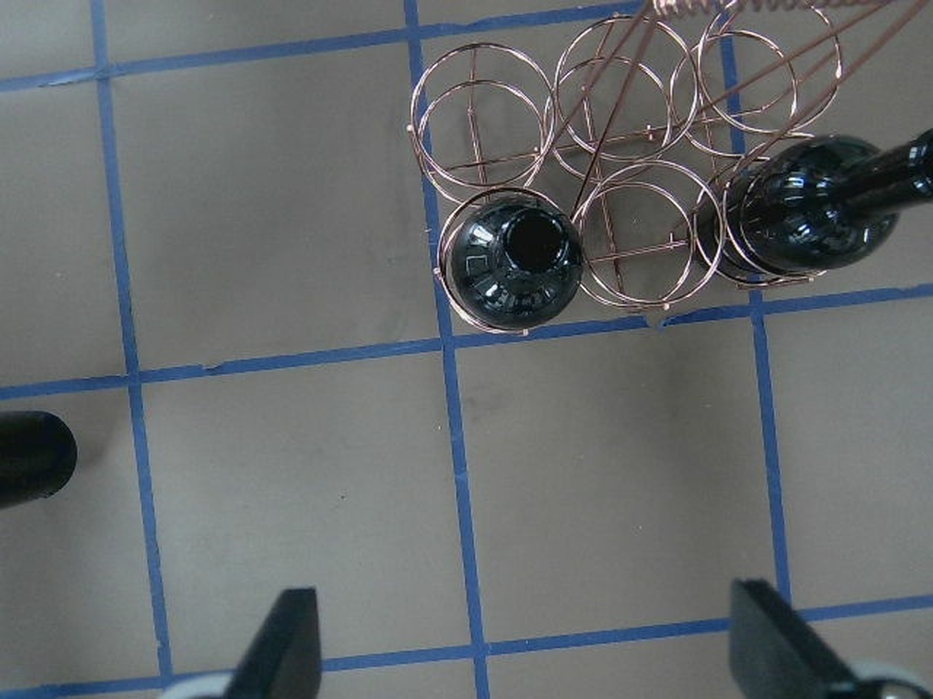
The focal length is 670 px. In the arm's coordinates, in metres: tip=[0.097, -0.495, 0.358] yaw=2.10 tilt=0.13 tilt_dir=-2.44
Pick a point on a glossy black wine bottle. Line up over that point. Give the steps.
Glossy black wine bottle: pixel (818, 207)
Going straight down, the gripper lands at: (498, 443)
Offset right in the picture ≈ 0.162 m
Offset up in the picture ≈ 0.136 m
Picture right, in the arm's axes = (cos(yaw), sin(yaw)) = (cos(2.10), sin(2.10)) = (-0.505, 0.863)
Picture up, in the arm's axes = (-sin(yaw), cos(yaw)) = (-0.863, -0.505)
Move = offset right × picture right + offset up × picture up = 0.162 × (-0.505, 0.863) + 0.136 × (-0.863, -0.505) = (-0.199, 0.071) m
Target = tip + move = (0.097, -0.495) + (-0.199, 0.071) = (-0.102, -0.424) m
Distance to move = √((-0.199)² + 0.071²) = 0.211 m
Already lined up (within 0.02 m)? 0.211 ≥ 0.02, so no
